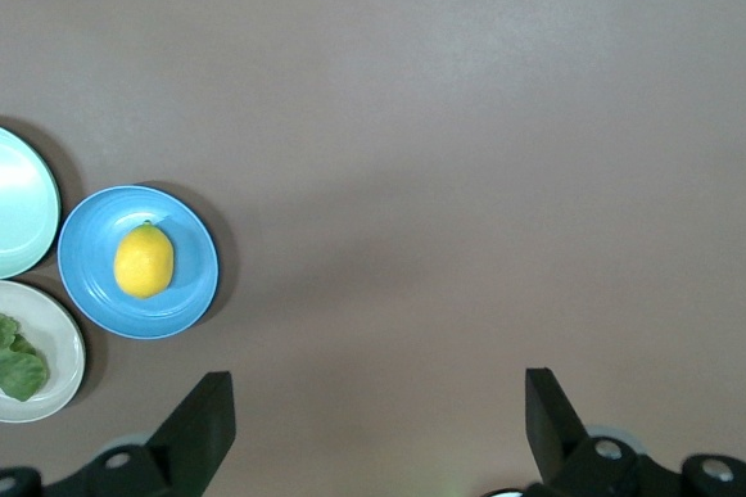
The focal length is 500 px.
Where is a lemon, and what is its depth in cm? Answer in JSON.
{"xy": [145, 258], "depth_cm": 56.6}
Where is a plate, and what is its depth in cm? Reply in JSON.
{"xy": [194, 294], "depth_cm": 62.1}
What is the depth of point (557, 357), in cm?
64.4
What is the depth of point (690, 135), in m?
0.584
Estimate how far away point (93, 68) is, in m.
0.583
